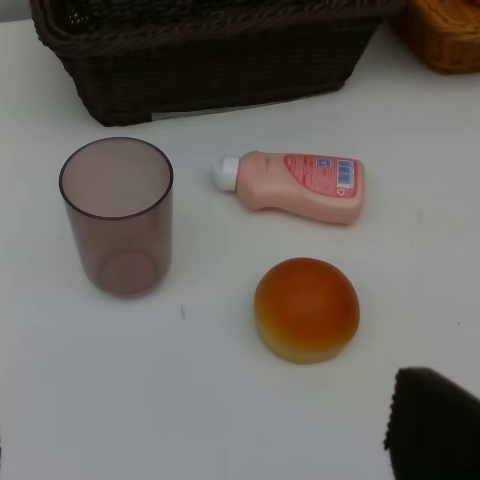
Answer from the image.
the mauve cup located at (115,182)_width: 6.4 cm.
